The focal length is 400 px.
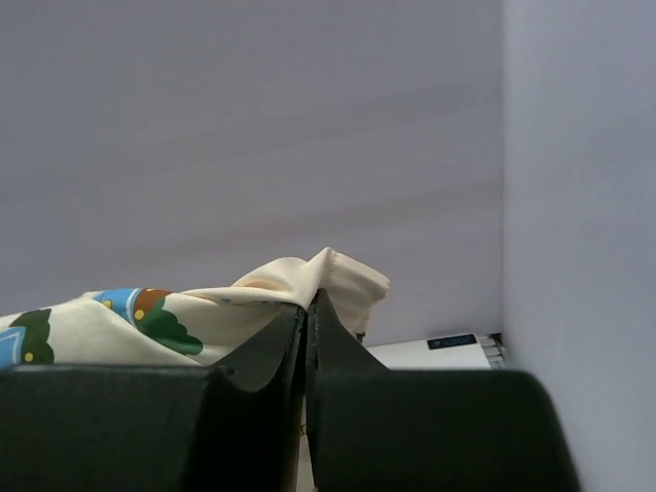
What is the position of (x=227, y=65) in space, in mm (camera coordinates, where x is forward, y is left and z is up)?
(664, 169, 312)

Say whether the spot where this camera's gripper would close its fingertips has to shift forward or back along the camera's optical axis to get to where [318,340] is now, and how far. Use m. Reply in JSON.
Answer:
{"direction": "back", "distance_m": 0.056}

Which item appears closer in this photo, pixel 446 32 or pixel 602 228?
pixel 602 228

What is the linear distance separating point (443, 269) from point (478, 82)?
0.367 metres

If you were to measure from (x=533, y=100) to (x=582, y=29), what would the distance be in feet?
0.487

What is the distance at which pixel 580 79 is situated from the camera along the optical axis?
1.502ft

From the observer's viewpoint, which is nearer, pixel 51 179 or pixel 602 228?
pixel 602 228

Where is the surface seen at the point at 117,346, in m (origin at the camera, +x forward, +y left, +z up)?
(0.139, 0.074, -0.033)

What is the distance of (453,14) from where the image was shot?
0.620 meters

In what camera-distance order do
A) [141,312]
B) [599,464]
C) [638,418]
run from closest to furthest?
1. [141,312]
2. [638,418]
3. [599,464]

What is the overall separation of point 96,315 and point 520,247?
0.726m

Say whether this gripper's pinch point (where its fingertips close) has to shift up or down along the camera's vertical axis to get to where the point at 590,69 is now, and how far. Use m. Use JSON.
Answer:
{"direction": "up", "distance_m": 0.217}

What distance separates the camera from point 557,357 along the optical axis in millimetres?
643

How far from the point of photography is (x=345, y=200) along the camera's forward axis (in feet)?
2.538

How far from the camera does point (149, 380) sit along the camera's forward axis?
0.033 metres

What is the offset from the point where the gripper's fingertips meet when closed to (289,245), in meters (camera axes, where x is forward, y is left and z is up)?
(0.674, 0.073, 0.030)

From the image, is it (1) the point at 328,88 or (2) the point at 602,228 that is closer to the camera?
(2) the point at 602,228

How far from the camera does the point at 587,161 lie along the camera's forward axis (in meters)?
0.470

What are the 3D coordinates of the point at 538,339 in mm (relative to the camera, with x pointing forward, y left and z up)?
(708, -374, -156)

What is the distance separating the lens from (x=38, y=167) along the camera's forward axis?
754 millimetres

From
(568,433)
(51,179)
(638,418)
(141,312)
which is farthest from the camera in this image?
(51,179)

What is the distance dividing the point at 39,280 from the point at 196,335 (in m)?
0.943

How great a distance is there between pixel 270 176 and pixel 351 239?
20.3 centimetres

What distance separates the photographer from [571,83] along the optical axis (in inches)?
18.83

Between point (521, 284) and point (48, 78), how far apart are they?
92.0 centimetres

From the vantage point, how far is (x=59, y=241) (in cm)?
82.5

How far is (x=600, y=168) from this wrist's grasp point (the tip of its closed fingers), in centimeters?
44.8
